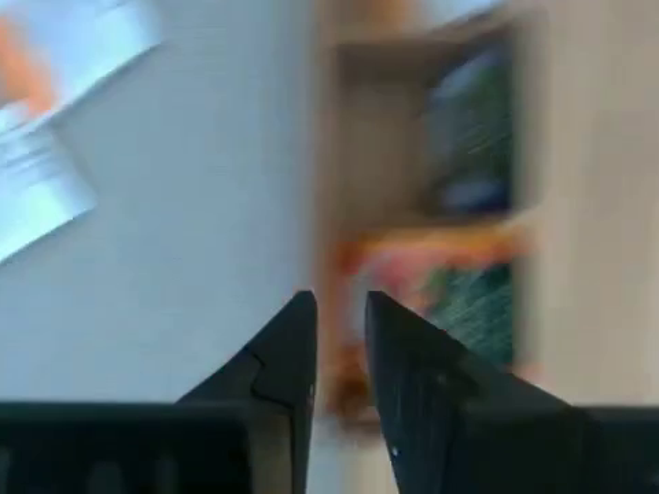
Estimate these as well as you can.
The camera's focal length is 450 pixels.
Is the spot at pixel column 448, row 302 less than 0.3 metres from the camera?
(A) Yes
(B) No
A
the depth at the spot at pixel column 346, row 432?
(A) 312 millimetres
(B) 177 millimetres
B
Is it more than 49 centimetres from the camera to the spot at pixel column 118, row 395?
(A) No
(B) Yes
A
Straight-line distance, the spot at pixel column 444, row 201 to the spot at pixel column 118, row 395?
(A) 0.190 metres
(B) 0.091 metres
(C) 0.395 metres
A
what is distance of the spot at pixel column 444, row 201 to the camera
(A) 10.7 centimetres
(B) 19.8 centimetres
B
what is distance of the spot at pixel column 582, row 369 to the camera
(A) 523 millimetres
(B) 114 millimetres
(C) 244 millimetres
C
